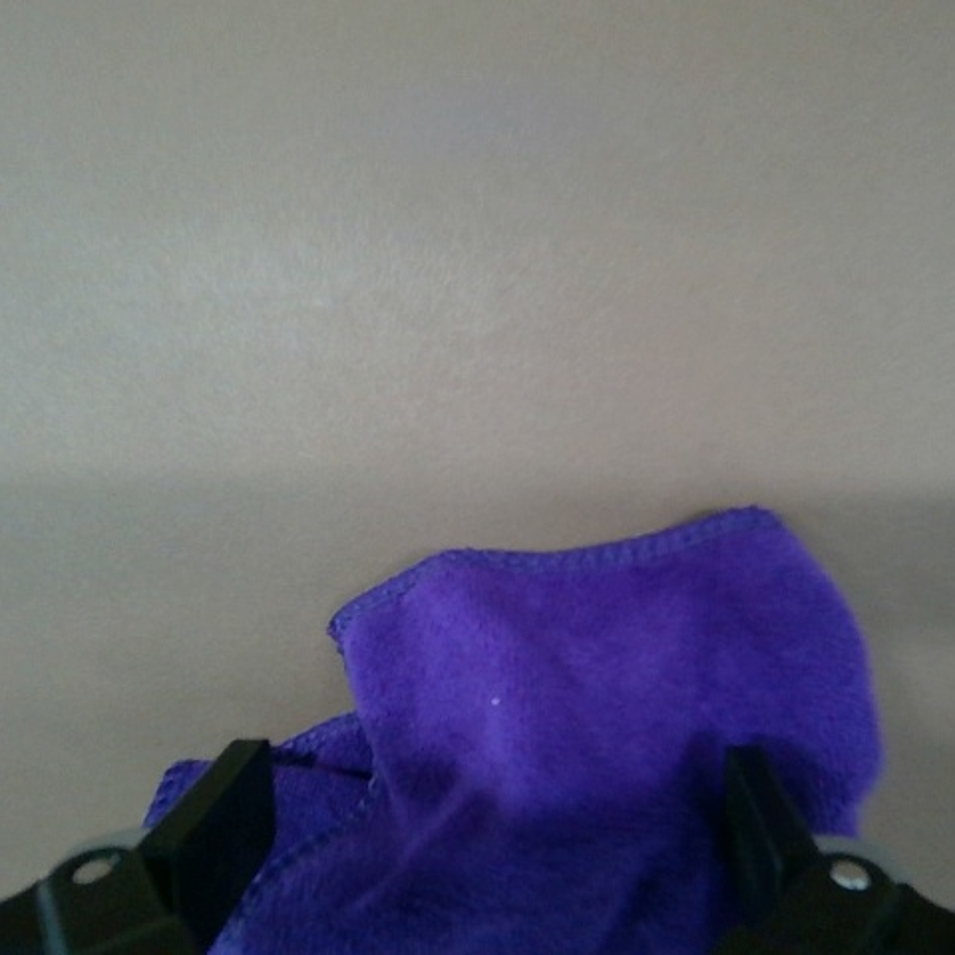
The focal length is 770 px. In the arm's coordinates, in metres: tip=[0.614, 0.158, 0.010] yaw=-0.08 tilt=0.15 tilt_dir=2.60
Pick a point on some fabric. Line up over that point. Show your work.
Fabric: pixel (613, 687)
Where the gripper would land: (505, 760)
Error right in the image: about 0.025 m
Error up in the image: about 0.019 m
Image right, in the arm's axes = (cos(yaw), sin(yaw)) = (cos(-0.08), sin(-0.08)) = (0.997, -0.080)
Image up, in the arm's axes = (-sin(yaw), cos(yaw)) = (0.080, 0.997)
Move = error right * image right + error up * image up = 0.025 * (0.997, -0.080) + 0.019 * (0.080, 0.997) = (0.026, 0.017) m
New position = tip + move = (0.614, 0.158) + (0.026, 0.017) = (0.640, 0.175) m
Length of the move = sqrt(0.026^2 + 0.017^2) = 0.031 m
Lined up to begin with (within 0.02 m)? 0.031 >= 0.02, so no
